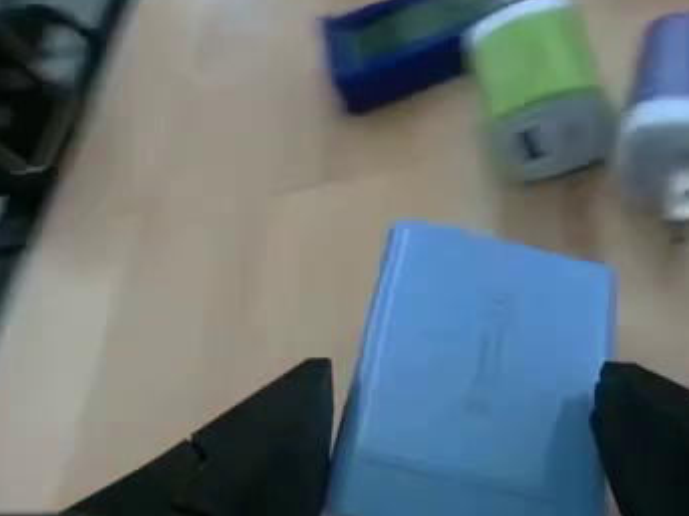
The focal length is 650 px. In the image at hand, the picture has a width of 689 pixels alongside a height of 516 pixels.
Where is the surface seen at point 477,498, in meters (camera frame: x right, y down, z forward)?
(0.020, 0.036, 0.095)

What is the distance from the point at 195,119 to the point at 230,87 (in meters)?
0.02

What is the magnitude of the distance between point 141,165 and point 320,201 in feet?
0.27

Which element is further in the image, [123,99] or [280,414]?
[123,99]

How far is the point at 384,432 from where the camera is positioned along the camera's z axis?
0.10m

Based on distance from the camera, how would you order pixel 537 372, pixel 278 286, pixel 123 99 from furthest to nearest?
pixel 123 99, pixel 278 286, pixel 537 372

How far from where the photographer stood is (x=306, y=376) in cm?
9.5

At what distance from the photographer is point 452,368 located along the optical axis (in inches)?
4.10

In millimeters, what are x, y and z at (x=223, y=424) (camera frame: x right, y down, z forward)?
(-14, 20, 79)

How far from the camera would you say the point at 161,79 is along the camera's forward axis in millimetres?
276

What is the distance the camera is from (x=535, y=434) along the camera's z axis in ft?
0.33

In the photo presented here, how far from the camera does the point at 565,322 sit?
0.11 m

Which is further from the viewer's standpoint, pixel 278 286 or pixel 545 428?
pixel 278 286

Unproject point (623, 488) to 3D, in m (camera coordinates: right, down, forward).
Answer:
(0.040, 0.033, 0.089)

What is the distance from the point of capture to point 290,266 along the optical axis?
20.4 cm

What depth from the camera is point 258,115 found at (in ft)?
0.80

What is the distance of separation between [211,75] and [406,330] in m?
0.19

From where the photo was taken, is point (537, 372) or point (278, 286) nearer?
point (537, 372)

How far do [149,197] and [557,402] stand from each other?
0.18 metres

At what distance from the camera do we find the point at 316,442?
9.0 cm

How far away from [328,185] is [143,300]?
2.81 inches

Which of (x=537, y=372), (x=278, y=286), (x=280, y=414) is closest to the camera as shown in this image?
(x=280, y=414)

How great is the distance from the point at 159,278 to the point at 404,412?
140mm
